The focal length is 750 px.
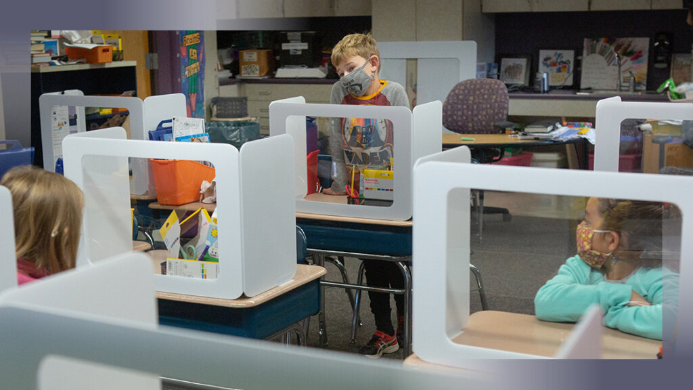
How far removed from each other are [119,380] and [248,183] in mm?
1120

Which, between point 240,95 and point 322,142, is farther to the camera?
point 240,95

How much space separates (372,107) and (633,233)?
1.49 metres

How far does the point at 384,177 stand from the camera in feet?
9.11

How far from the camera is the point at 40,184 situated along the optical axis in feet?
5.11

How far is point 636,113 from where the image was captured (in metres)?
2.28

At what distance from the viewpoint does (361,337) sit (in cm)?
346

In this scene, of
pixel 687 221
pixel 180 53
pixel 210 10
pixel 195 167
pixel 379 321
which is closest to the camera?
pixel 687 221

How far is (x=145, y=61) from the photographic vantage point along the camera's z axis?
6.04 metres

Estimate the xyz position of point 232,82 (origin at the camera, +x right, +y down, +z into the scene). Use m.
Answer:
(-1.13, -1.12, 7.48)

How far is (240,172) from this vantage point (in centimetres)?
191

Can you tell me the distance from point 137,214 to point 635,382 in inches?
73.7

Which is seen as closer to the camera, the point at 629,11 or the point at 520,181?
the point at 520,181

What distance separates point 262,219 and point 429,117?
1052 millimetres

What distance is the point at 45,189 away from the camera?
1556mm

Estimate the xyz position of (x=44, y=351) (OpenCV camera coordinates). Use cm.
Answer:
(-25, 13, 62)

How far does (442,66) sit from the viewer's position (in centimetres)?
665

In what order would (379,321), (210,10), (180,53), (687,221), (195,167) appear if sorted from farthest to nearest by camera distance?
1. (210,10)
2. (180,53)
3. (379,321)
4. (195,167)
5. (687,221)

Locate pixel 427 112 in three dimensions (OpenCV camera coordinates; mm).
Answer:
(304, -312, 2832)

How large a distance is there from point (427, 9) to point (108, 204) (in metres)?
5.18

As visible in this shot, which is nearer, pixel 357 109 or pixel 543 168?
pixel 543 168

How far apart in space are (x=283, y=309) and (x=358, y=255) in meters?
0.73

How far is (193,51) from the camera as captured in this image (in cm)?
639
